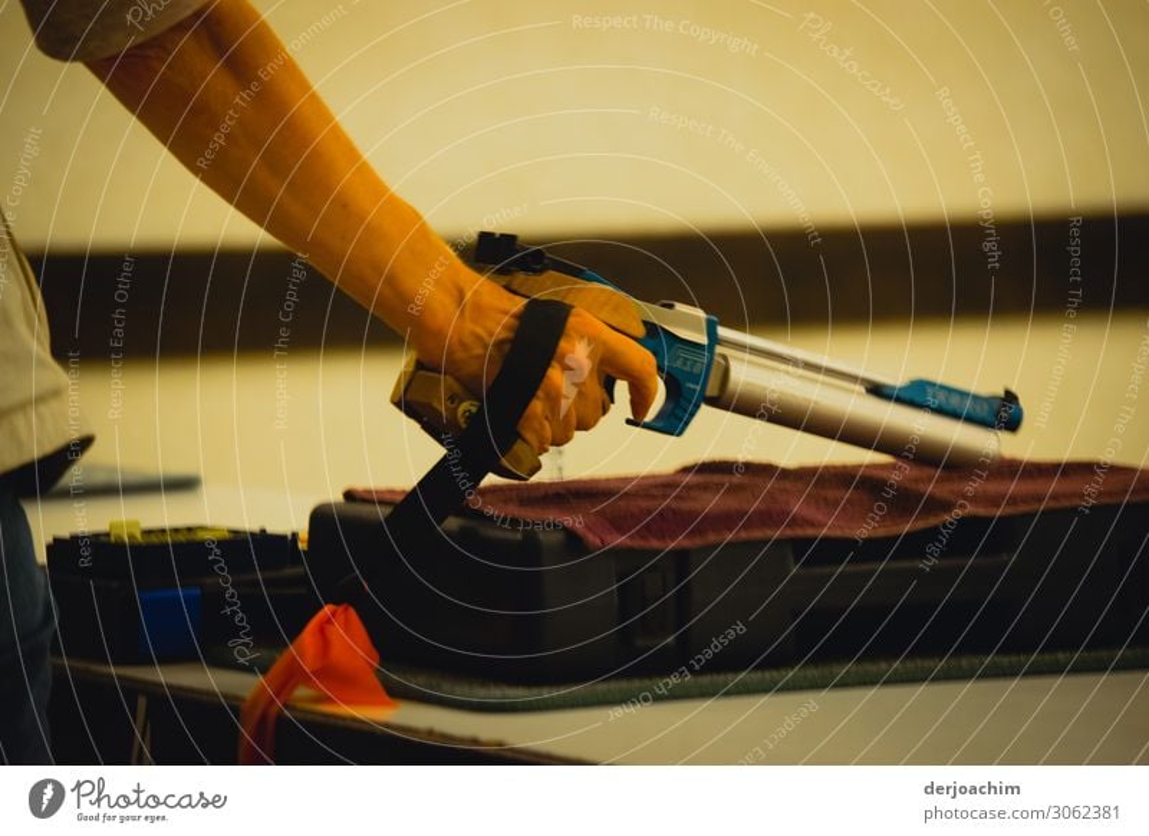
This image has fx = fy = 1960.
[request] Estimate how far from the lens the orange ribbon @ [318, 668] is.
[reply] 1.27 meters
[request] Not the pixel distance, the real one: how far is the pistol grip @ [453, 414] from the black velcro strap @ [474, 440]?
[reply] 0.02 meters
